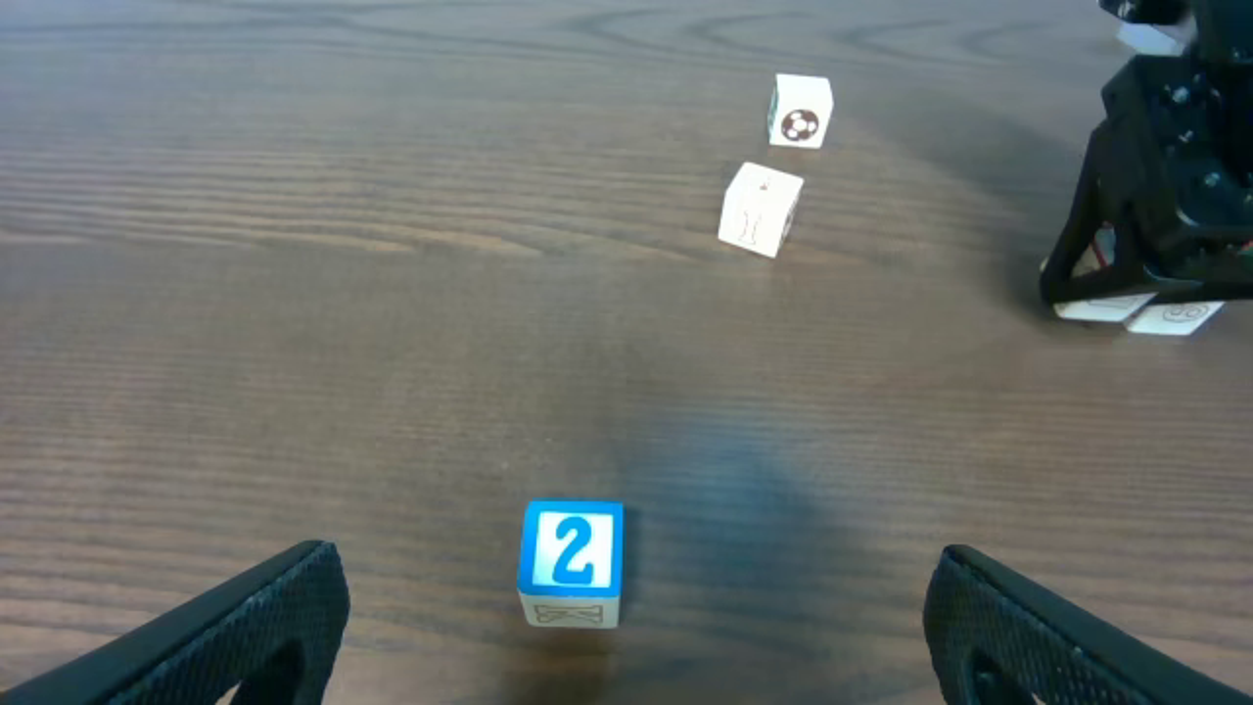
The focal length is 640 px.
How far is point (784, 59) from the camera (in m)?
0.442
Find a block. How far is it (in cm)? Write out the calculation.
Position in the image: (572, 529)
Opposite edges: (568, 627), (571, 502)
Span in pixels = √((571 - 568)² + (627 - 502)²) = 125 px
True span ≈ 3.8 cm
Distance = focal length × true span / span in pixels = 640 × 3.8 / 125 = 19.5 cm
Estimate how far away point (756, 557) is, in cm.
21.8
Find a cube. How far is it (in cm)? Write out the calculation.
Position in the image: (797, 120)
Opposite edges: (797, 145), (803, 77)
Span in pixels = √((803 - 797)² + (145 - 77)²) = 68 px
True span ≈ 3.7 cm
Distance = focal length × true span / span in pixels = 640 × 3.7 / 68 = 34.8 cm
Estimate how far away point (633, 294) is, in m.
0.295
